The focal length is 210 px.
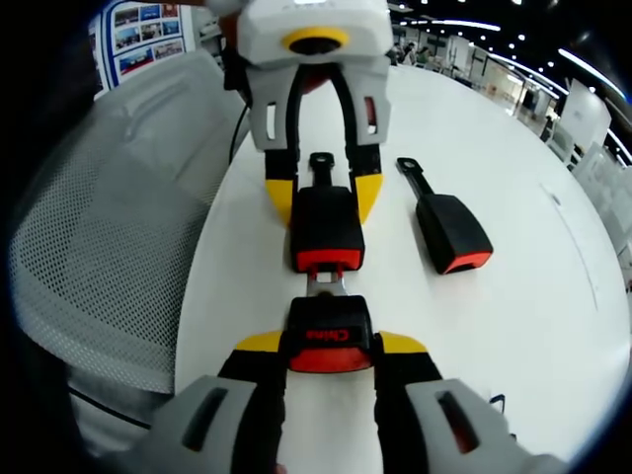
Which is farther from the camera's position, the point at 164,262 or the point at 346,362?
the point at 164,262

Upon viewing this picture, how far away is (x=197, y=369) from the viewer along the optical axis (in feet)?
0.364

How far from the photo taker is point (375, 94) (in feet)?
0.352

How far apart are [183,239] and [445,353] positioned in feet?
0.860

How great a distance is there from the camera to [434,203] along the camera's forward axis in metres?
0.163

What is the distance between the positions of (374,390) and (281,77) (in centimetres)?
20.7

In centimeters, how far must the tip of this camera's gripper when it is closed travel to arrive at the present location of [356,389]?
4.2

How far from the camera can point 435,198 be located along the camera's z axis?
16.8 cm

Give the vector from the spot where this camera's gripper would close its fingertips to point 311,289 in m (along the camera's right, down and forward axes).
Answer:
(-0.012, -0.028, 0.017)

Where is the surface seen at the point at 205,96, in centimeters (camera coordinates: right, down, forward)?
(-17.7, -21.9, 22.1)

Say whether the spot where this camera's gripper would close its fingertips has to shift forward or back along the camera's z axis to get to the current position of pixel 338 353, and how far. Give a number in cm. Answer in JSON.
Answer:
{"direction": "back", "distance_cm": 2.4}

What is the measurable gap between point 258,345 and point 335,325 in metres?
0.045

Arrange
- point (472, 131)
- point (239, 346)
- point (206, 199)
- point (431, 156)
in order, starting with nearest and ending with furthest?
point (239, 346)
point (206, 199)
point (431, 156)
point (472, 131)

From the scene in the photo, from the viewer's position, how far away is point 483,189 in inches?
8.53

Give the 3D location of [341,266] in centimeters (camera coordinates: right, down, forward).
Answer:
(1.3, 1.8, 14.8)

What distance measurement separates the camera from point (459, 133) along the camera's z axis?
318 mm

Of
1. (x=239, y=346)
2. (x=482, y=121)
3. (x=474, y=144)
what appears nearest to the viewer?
(x=239, y=346)

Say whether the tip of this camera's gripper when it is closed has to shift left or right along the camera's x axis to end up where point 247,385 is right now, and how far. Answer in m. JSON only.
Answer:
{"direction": "left", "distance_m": 0.030}

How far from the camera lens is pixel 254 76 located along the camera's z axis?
94mm

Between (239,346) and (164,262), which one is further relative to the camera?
(164,262)

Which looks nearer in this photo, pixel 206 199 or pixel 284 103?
pixel 284 103

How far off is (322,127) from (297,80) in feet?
0.681

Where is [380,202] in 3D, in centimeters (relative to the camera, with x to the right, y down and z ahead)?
(5.7, -3.7, 19.8)

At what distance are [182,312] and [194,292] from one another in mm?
21

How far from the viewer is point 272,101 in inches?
4.32

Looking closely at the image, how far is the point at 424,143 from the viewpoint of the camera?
0.900ft

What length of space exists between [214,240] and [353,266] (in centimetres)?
12.6
